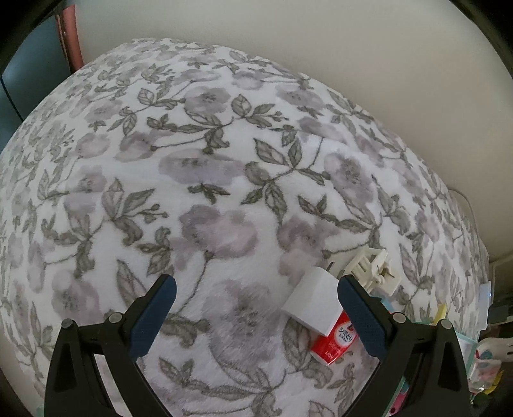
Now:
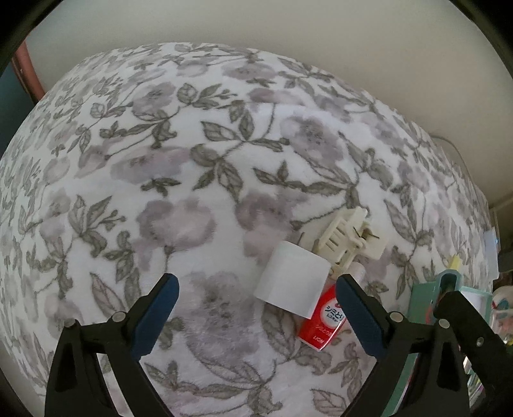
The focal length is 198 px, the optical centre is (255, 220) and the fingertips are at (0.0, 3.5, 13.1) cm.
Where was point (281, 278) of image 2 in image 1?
[309, 297]
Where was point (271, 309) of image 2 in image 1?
[292, 324]
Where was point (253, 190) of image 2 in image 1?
[295, 215]
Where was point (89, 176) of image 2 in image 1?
[132, 163]
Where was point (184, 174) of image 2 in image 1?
[235, 187]
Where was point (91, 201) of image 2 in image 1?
[131, 188]
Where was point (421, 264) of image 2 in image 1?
[420, 305]
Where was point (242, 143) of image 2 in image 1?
[292, 171]
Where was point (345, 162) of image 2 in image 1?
[373, 205]
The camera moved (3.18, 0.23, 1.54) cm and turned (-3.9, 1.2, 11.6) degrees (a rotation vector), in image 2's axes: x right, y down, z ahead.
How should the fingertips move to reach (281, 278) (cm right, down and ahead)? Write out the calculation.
Same point in image 1: (309, 297)
Lens distortion: too large to triangulate
Estimated depth ≈ 12.0 cm
Right of the camera = (x - centre x) × depth / focal length = (281 - 255) × 12.0 / 198 = 1.6 cm
Down from the camera = (y - centre y) × depth / focal length = (278 - 220) × 12.0 / 198 = 3.5 cm
Offset = (right, down, depth) - fingertips = (1.6, 3.5, 12.0) - (0.0, 3.5, 13.1) = (1.6, 0.0, -1.1) cm
Between the fingers? yes
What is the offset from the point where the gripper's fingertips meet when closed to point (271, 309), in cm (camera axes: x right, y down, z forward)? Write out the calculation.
Same point in image 1: (292, 324)
Lens distortion: too large to triangulate
Estimated depth ≈ 13.7 cm
Right of the camera ≈ 1.2 cm
Down from the camera ≈ 6.6 cm
Offset = (right, down, depth) - fingertips = (1.2, 6.6, 13.7) - (0.0, 3.5, 13.1) = (1.2, 3.1, 0.6) cm
Between the fingers? no
